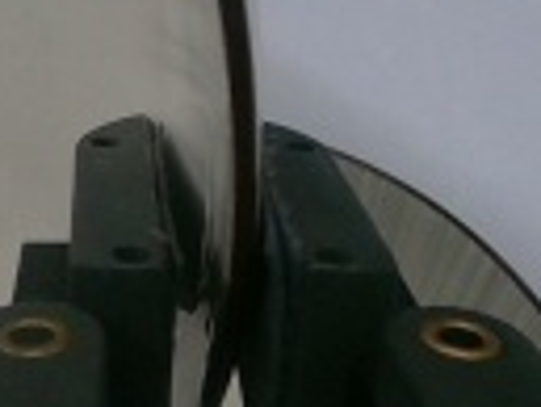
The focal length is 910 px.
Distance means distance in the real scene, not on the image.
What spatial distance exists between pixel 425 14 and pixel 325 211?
0.586 feet

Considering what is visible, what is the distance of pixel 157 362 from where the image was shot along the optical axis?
7.8 centimetres

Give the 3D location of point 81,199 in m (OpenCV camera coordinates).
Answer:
(-0.018, 0.000, 0.086)

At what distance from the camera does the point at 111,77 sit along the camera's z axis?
0.109 meters

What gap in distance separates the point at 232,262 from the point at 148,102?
2.8 cm

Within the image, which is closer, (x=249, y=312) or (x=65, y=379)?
(x=65, y=379)

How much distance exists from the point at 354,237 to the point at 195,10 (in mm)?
30

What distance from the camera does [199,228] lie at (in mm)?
96

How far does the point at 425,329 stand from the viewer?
7.3 cm

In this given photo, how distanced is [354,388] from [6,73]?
0.072 meters

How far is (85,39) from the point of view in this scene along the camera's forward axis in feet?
0.361

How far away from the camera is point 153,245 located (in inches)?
3.14

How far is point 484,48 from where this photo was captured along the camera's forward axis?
0.241 metres

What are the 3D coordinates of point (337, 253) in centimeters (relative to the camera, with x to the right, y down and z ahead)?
(0.5, 0.4, 8.0)

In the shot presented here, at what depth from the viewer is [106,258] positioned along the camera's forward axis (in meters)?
0.077

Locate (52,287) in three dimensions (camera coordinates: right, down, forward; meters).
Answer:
(-0.020, 0.008, 0.083)

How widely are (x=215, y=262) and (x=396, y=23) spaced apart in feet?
0.581

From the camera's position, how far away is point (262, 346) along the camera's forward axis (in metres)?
0.084
